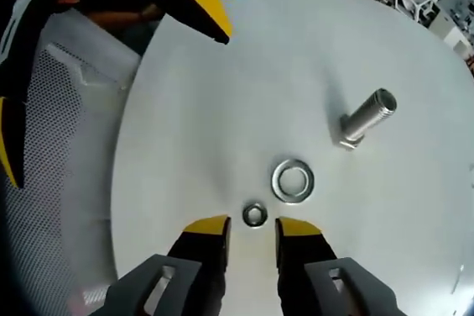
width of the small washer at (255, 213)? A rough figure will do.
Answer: 2 centimetres
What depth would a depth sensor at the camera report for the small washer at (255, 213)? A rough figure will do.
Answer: 13 centimetres
